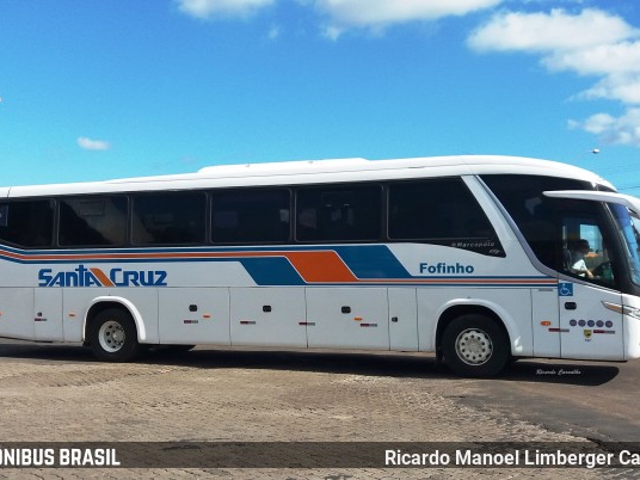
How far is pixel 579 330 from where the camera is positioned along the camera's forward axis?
10799mm

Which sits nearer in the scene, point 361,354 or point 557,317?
point 557,317

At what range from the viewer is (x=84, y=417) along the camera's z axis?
8.52 metres

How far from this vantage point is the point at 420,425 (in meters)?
8.05

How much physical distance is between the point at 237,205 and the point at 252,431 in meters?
5.90

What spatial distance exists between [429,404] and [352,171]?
4.44 m

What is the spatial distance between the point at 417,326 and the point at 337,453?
5199 mm

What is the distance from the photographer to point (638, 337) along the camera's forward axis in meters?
10.6

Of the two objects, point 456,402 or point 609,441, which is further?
point 456,402

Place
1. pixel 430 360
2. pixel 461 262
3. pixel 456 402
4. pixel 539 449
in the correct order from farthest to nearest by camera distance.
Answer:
pixel 430 360
pixel 461 262
pixel 456 402
pixel 539 449

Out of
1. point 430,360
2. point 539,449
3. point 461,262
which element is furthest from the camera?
point 430,360

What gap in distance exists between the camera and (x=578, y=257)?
10.9 metres

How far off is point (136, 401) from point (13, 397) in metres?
1.79

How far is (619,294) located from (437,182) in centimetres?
316

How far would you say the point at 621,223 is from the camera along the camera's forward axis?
10.8m

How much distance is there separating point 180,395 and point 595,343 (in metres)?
5.95

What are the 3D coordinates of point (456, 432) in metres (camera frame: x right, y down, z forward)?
(1.42, 2.01, 7.69)

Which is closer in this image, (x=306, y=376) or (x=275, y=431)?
(x=275, y=431)

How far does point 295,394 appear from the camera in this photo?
33.6ft

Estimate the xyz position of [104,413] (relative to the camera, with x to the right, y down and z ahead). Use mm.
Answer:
(-2554, 2059, 8762)

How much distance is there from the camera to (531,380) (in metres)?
11.5

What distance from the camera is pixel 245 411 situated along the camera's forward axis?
8916 mm

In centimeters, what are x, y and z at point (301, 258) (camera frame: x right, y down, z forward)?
(-31, 31, 1248)
